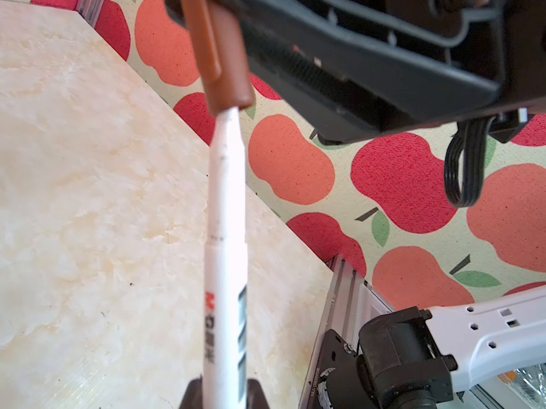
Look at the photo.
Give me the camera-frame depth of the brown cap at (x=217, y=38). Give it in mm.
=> About 68 mm.
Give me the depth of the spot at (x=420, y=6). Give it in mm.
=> About 95 mm.
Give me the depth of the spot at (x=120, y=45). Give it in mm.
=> About 703 mm.
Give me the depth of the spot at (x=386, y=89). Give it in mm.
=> About 92 mm.
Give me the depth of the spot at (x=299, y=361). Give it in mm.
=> About 442 mm.
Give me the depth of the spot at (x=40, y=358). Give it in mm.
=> About 243 mm.
